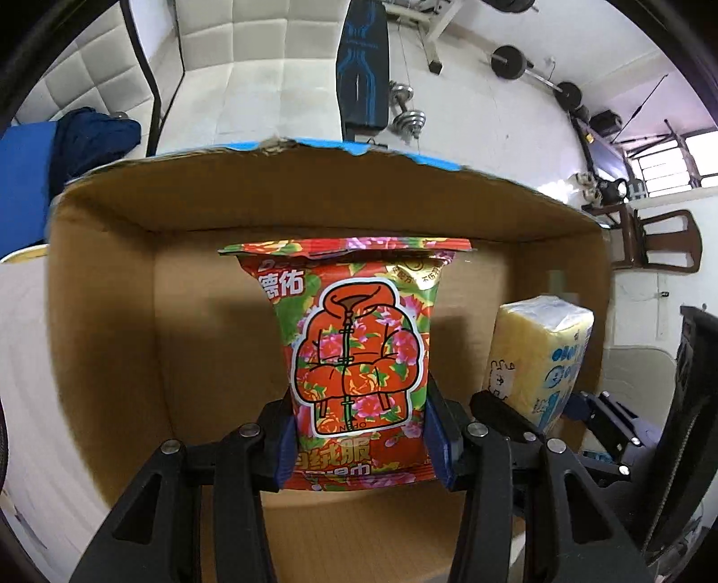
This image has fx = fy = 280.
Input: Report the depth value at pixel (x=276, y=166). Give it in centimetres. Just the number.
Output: 8.1
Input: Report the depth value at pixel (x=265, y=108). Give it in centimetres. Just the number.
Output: 44.4
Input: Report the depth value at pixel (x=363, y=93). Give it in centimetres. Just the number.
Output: 78.0
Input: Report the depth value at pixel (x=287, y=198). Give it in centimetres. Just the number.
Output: 11.3
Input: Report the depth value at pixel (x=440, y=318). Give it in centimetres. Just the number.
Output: 20.5
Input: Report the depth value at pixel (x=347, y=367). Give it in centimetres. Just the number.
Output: 8.7
